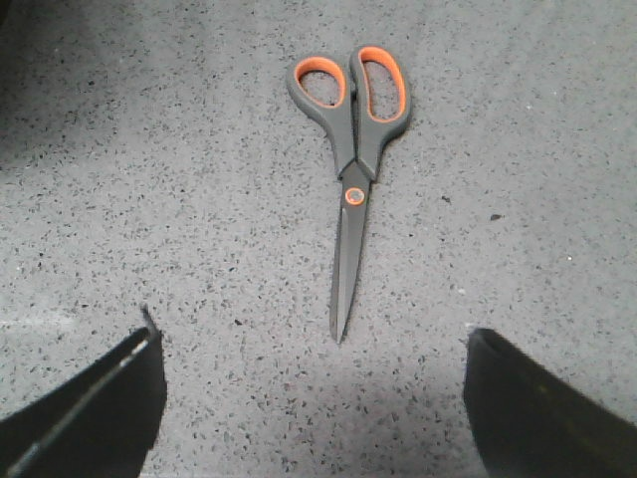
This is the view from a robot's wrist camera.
Prompt: What's the camera depth reading for the point at 456,48? [cm]
Response: 34.6

Prompt: Report the depth value at the point at 532,423. [cm]
Response: 8.0

Prompt: Has the point at 397,246 got more than 10 centimeters of space between it and the camera?
Response: yes

Prompt: How far off is the point at 445,17 from whoever took this picture? [cm]
Response: 36.0

Prompt: Is the point at 413,459 nearer the camera than the point at 140,101 is?
Response: yes

Prompt: Depth estimate for the point at 292,369, please. [cm]
Response: 22.9

Prompt: What distance is there between the point at 532,423 and the point at 292,369? [cm]
Response: 16.1

